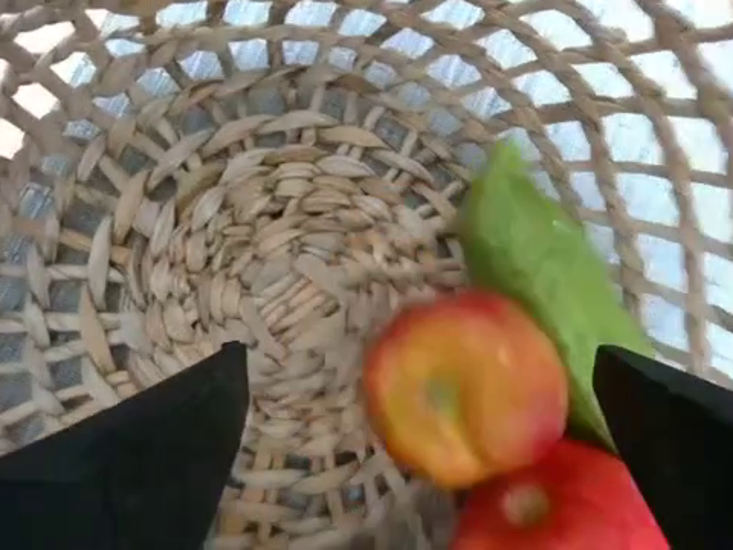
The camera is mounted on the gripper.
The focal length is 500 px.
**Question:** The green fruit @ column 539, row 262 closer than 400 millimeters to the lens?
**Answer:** yes

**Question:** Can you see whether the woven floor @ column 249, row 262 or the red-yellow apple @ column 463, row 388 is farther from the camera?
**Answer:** the woven floor

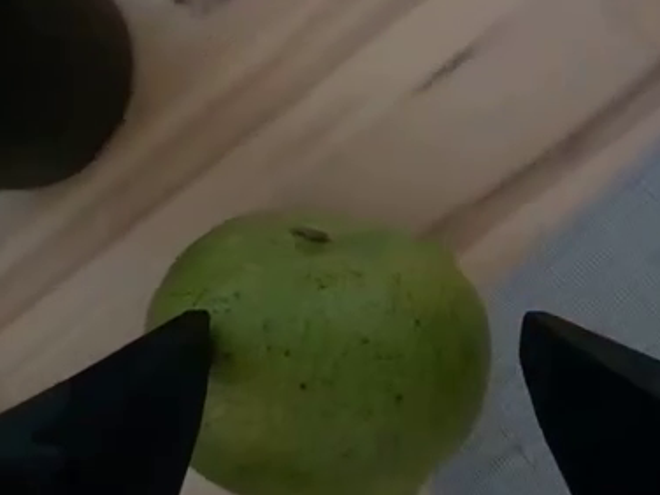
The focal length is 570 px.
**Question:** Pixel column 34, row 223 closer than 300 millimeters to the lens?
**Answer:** yes

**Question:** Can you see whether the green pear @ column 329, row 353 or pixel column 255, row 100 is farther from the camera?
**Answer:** pixel column 255, row 100

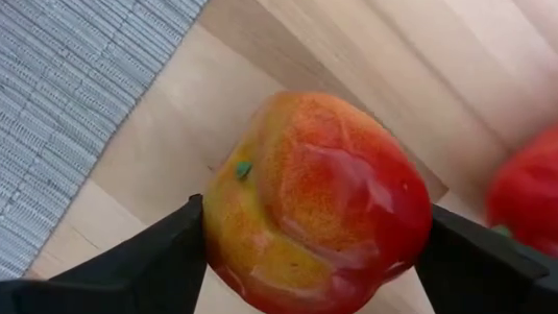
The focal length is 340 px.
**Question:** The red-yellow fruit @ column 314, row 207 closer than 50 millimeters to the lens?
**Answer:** no

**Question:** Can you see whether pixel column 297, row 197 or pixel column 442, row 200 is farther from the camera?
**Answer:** pixel column 442, row 200

